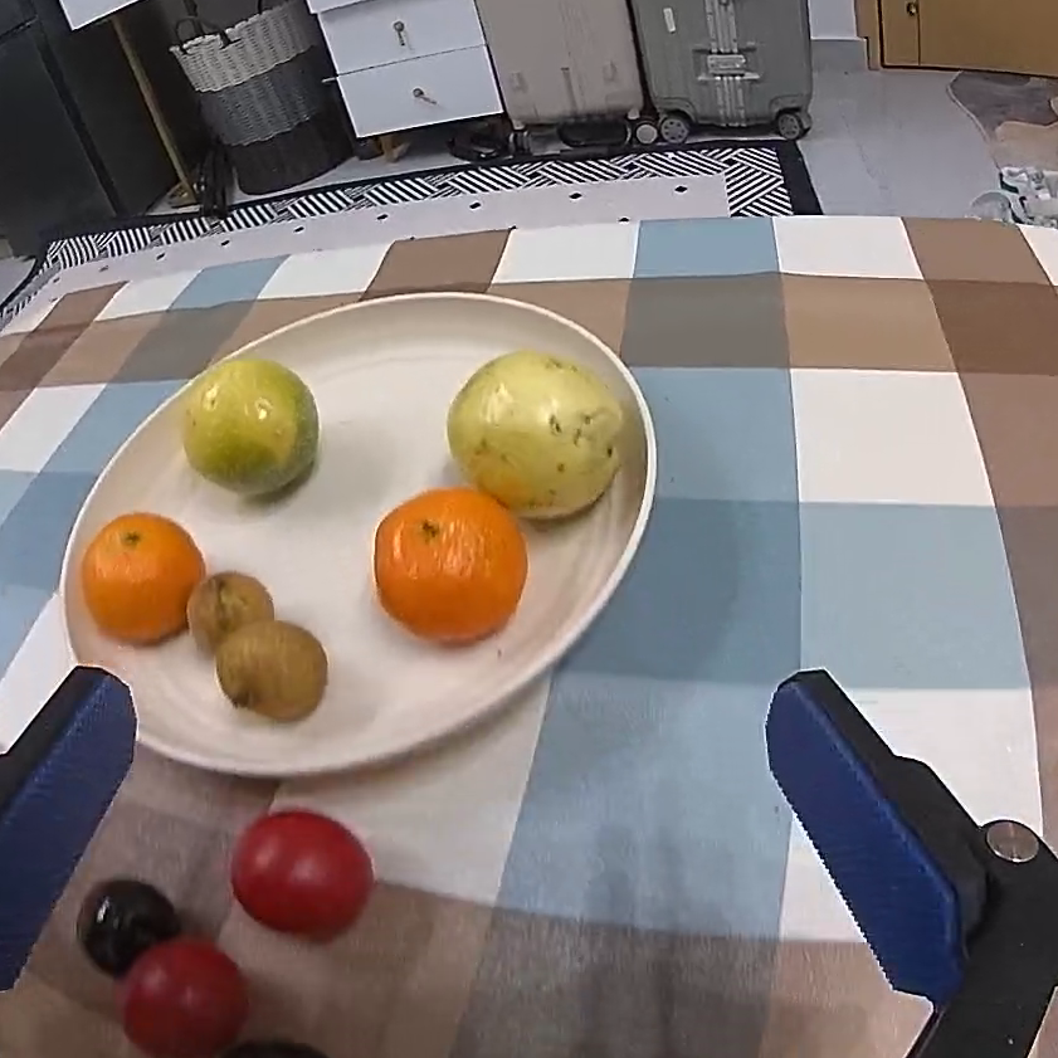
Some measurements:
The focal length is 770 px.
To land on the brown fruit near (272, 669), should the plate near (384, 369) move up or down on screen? down
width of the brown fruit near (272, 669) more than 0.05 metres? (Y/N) N
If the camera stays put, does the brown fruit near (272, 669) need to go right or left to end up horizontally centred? right
